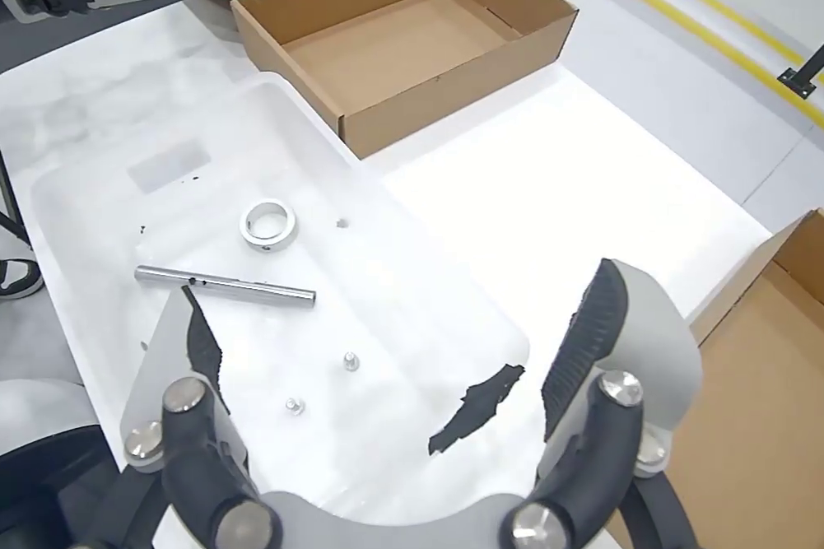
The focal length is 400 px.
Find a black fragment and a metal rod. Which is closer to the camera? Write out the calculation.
Black fragment: pixel (478, 403), depth ≈ 21.8 cm
Metal rod: pixel (227, 285), depth ≈ 31.8 cm
Depths: 21.8 < 31.8
Answer: black fragment
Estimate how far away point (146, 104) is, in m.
0.416
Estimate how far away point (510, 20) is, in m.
0.506
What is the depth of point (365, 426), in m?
0.286
